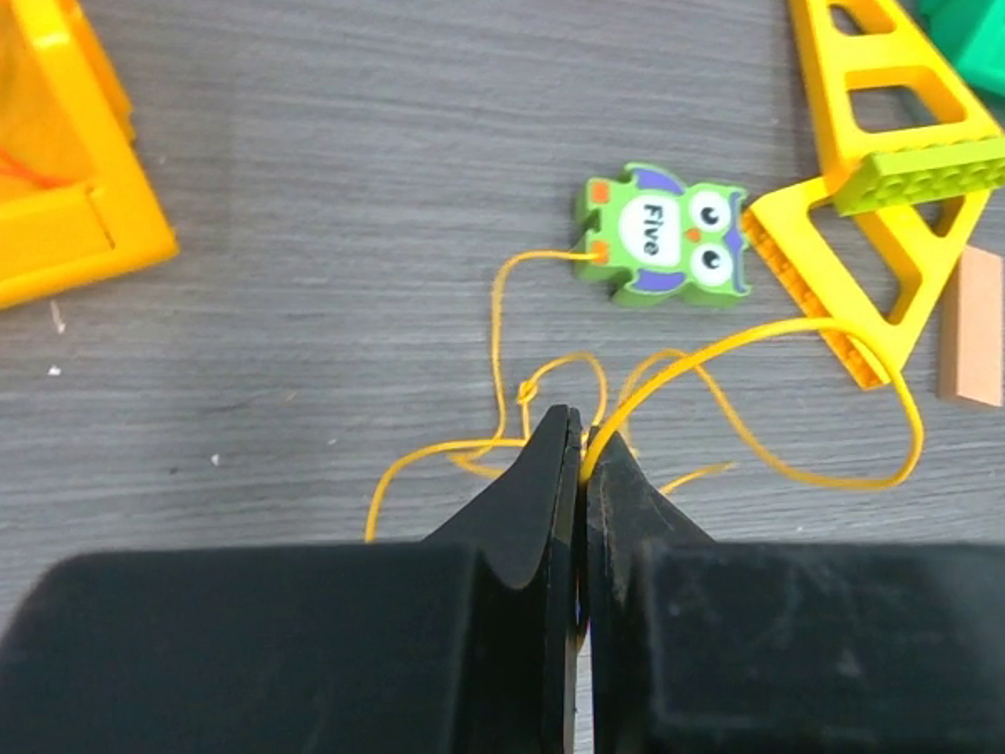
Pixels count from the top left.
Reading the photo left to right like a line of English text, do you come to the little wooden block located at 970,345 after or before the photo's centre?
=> after
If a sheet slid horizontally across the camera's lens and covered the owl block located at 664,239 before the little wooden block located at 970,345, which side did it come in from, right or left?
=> left
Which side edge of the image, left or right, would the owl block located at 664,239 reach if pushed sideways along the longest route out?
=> left
